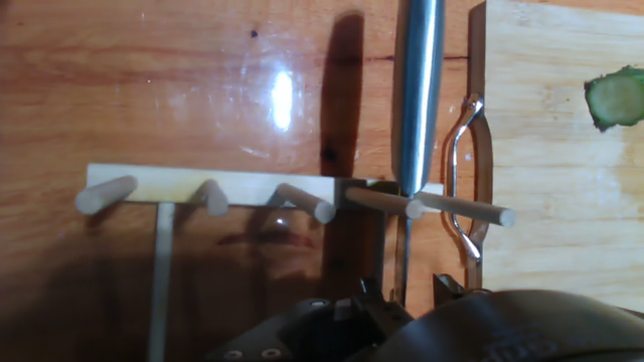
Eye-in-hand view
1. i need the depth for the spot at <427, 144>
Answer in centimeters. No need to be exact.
21 cm
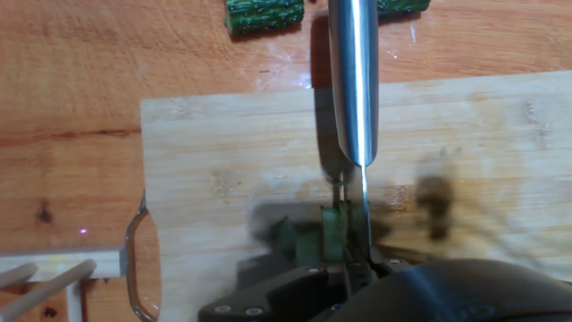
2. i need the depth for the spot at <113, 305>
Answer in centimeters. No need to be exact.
31 cm
